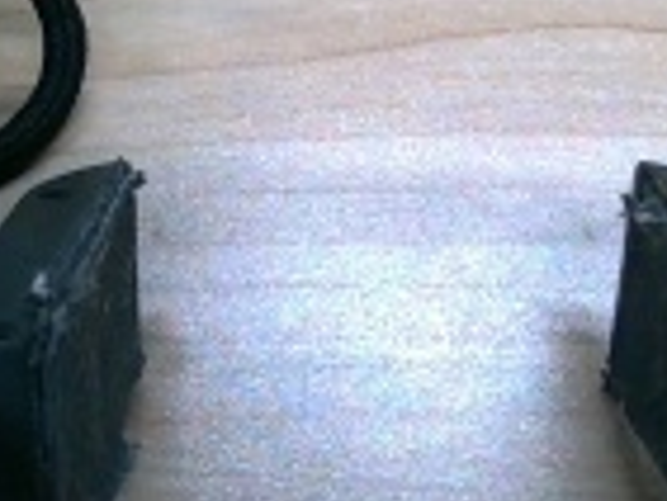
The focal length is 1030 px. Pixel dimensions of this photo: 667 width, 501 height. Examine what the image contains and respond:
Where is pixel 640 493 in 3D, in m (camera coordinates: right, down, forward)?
(0.035, 0.028, 0.120)

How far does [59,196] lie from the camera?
0.09m

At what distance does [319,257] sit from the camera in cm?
13.1

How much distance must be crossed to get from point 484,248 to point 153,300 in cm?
4.2

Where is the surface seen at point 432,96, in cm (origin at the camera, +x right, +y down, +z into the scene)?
(1.3, -2.1, 14.1)

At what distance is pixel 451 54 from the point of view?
143mm

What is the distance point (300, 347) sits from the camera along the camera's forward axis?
0.414 feet

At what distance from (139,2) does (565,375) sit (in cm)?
7.8

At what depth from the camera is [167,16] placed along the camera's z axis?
0.14 meters

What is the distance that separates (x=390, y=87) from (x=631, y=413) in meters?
0.05

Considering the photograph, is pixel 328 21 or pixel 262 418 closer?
pixel 262 418

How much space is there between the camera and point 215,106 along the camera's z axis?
139 millimetres

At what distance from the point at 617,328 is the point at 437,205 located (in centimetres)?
3.2

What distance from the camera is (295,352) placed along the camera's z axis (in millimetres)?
126

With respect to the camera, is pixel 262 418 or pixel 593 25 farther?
pixel 593 25

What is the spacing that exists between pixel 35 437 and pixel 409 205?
7.3 cm

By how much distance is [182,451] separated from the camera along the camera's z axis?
120 millimetres

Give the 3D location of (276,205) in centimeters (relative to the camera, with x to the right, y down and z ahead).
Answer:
(-0.8, -0.6, 13.4)

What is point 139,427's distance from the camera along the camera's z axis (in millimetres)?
121
